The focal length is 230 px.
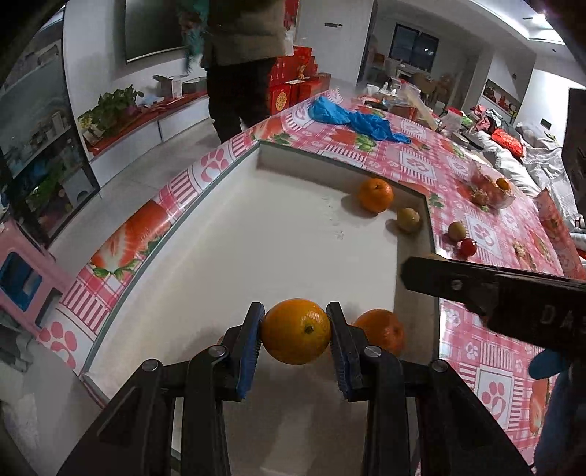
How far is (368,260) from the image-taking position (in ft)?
0.653

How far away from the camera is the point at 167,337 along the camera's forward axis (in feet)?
0.446

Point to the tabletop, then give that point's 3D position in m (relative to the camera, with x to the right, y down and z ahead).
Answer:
(421, 164), at (0.237, -0.161, 0.357)

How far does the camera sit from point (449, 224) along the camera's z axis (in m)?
0.259

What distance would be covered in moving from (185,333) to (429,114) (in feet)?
2.992

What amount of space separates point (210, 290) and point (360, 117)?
17.74 inches

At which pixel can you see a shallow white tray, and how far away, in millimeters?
(227, 234), 199 millimeters

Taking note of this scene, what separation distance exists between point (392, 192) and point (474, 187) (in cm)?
28.0

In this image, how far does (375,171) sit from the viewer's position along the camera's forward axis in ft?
1.020

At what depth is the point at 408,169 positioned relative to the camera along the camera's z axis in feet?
1.088

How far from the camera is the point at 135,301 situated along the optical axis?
5.01 inches

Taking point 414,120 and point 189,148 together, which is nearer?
point 414,120

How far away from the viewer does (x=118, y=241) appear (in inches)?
5.76

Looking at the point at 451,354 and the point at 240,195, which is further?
the point at 240,195

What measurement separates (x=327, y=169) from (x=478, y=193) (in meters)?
0.302

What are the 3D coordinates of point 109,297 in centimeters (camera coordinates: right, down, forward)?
(-15.3, 3.9, 13.7)

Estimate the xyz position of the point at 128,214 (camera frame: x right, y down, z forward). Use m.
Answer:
(-0.846, -0.184, 0.913)

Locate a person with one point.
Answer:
[241,73]

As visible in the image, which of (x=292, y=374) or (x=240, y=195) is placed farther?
(x=240, y=195)

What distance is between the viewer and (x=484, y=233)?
263 millimetres

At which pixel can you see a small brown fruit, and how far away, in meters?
(408, 219), 0.215 meters
